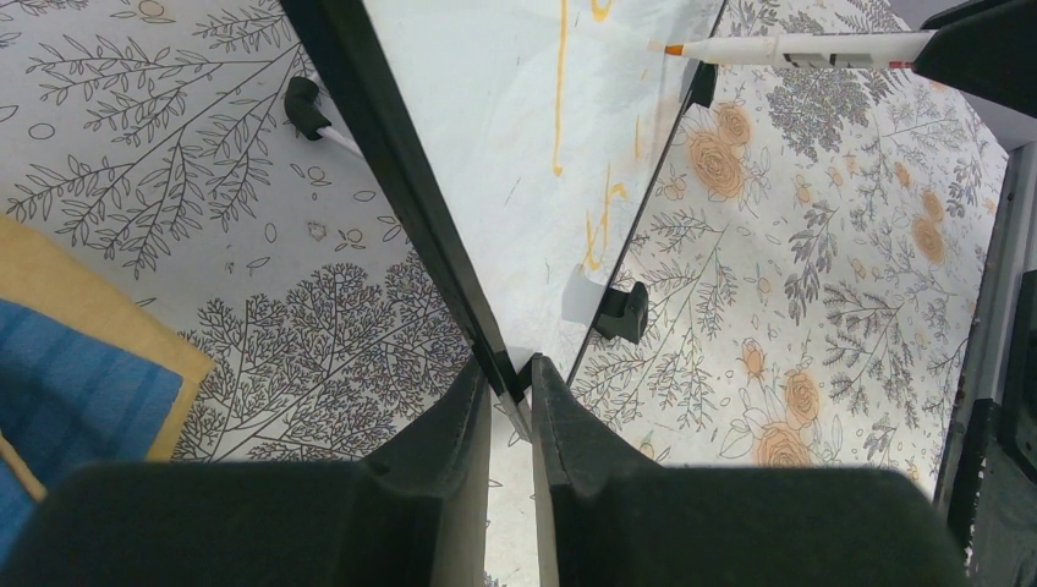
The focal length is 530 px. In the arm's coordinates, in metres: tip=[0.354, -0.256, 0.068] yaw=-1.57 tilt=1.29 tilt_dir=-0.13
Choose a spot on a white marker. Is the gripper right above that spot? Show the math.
White marker: pixel (883, 49)
Where the gripper would land: (513, 365)
Gap right in the image ≈ 0.086 m
Gap up in the image ≈ 0.089 m
Image right, in the arm's axes = (cos(yaw), sin(yaw)) = (cos(-1.57), sin(-1.57)) = (0.001, -1.000)
Image up, in the arm's axes = (-sin(yaw), cos(yaw)) = (1.000, 0.001)
Move = gap right · image right + gap up · image up = 0.086 · (0.001, -1.000) + 0.089 · (1.000, 0.001) = (0.089, -0.086) m
Target = tip + move = (0.354, -0.256) + (0.089, -0.086) = (0.443, -0.342) m
Distance to move = √(0.089² + (-0.086)²) = 0.124 m
Lined up (within 0.02 m)? 0.124 ≥ 0.02, so no
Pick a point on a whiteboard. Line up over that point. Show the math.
Whiteboard: pixel (542, 92)
Where the gripper would land: (513, 365)
Gap right in the image ≈ -0.027 m, after correcting for the viewing angle (in raw pixels, the point is right of the landing spot)
Gap up in the image ≈ 0.030 m
Image right, in the arm's axes = (cos(yaw), sin(yaw)) = (cos(-1.57), sin(-1.57)) = (0.001, -1.000)
Image up, in the arm's axes = (-sin(yaw), cos(yaw)) = (1.000, 0.001)
Move = gap right · image right + gap up · image up = -0.027 · (0.001, -1.000) + 0.030 · (1.000, 0.001) = (0.030, 0.027) m
Target = tip + move = (0.354, -0.256) + (0.030, 0.027) = (0.384, -0.229) m
Distance to move = √(0.030² + 0.027²) = 0.040 m
Already lined up (within 0.02 m)? 0.040 ≥ 0.02, so no
